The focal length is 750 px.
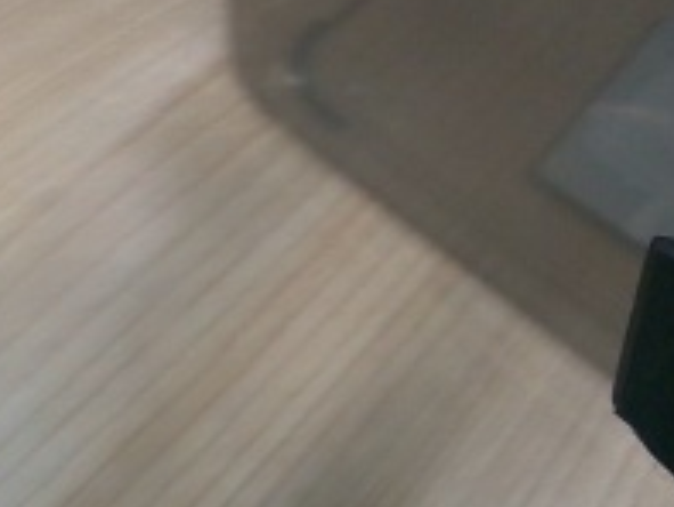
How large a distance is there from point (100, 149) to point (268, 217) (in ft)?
0.135

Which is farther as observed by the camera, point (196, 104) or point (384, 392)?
point (196, 104)

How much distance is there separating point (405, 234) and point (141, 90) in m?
0.069

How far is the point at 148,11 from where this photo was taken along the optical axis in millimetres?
183

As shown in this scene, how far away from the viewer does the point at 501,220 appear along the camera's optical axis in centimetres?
17.1

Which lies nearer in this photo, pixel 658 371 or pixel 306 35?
pixel 658 371

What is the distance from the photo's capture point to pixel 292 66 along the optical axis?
182 mm

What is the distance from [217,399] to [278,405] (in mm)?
12

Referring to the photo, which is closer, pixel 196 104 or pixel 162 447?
pixel 162 447

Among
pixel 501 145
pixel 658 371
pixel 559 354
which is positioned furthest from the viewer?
pixel 501 145

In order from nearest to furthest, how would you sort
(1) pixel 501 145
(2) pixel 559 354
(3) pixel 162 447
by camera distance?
(3) pixel 162 447 < (2) pixel 559 354 < (1) pixel 501 145

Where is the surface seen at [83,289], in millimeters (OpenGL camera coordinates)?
(-51, -7, -145)

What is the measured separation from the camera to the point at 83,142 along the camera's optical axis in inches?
6.35

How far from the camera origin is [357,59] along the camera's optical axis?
18.6 cm

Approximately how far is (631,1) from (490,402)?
0.394 ft

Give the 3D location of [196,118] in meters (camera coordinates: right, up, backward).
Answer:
(-0.033, 0.032, -0.170)

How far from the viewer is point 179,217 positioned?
0.514ft

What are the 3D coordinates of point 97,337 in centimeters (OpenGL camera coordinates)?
(-4.7, -1.7, -14.1)

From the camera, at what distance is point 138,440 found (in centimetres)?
13.5

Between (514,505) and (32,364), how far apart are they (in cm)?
9.3

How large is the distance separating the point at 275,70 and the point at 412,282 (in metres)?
0.062

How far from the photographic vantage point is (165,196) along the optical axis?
0.159 meters

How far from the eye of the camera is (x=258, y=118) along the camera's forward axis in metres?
0.173
